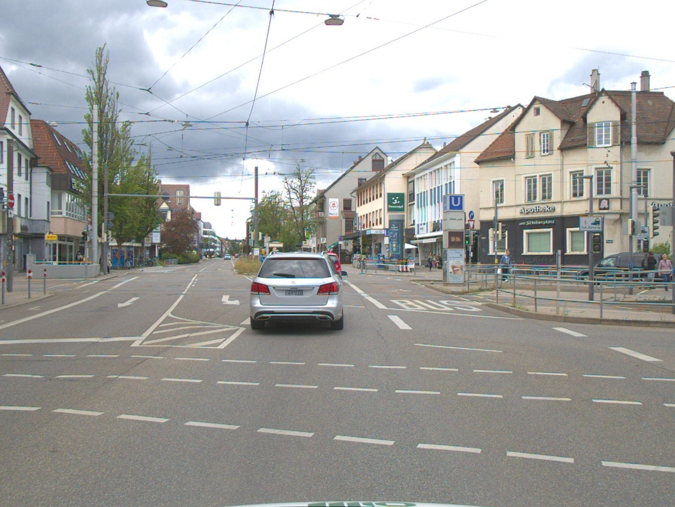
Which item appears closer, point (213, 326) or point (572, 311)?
point (213, 326)

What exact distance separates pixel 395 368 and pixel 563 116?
44.9 metres

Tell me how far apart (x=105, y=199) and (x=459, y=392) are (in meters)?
53.8

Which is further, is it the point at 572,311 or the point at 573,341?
the point at 572,311

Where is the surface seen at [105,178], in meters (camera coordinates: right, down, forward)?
(-19.57, -6.05, 57.04)

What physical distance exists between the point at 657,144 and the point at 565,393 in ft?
148

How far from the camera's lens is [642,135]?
47.2 metres

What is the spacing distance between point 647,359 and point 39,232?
54.9 metres

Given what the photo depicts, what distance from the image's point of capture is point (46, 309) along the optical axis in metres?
19.0

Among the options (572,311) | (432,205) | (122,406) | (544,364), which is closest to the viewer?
(122,406)

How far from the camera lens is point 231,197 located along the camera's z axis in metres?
52.9

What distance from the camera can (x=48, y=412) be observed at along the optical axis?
20.9 feet

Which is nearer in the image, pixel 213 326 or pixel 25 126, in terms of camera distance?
pixel 213 326

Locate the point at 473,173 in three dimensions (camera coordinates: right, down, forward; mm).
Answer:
(12202, -6829, 61322)

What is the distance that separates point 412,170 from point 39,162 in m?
37.6

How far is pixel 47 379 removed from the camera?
8.17 metres

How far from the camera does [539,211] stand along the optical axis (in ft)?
167

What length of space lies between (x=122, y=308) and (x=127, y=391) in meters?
12.8

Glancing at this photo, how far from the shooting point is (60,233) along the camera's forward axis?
64.4 metres

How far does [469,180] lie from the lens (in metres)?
61.3

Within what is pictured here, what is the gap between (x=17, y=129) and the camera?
50.6m

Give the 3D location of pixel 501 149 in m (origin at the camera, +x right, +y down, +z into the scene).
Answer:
(12.98, -7.86, 54.21)

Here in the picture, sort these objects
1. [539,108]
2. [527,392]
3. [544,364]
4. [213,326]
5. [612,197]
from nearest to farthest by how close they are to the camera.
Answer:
[527,392] < [544,364] < [213,326] < [612,197] < [539,108]
